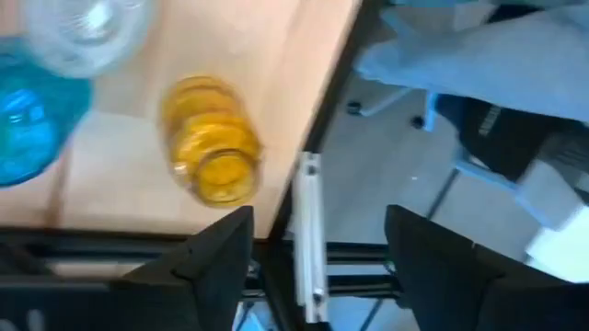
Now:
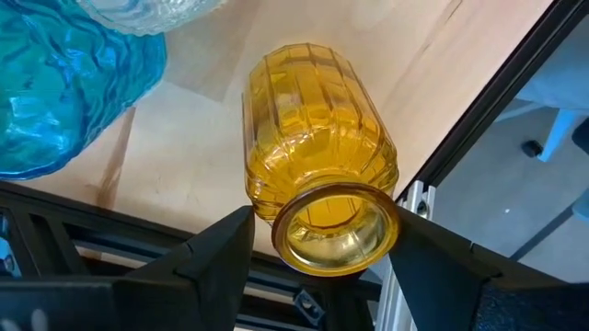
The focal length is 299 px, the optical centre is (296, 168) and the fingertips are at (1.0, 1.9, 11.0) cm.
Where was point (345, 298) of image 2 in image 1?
[277, 258]
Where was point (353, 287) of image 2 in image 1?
[282, 247]
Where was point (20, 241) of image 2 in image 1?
out of view
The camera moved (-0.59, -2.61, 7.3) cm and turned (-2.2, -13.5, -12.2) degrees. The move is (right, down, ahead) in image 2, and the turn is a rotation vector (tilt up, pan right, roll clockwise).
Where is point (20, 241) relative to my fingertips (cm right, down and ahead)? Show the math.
Same point in image 1: out of view, so can't triangulate
Estimated depth ~ 16.5 cm
Right of the camera ~ -15.4 cm
Down from the camera ~ 4.1 cm
Offset = (right, down, depth) - fingertips = (-15.4, 4.1, 16.5) - (1.0, 1.9, 11.0) = (-16.4, 2.2, 5.5) cm
Would the fingertips close on that exact spot? no
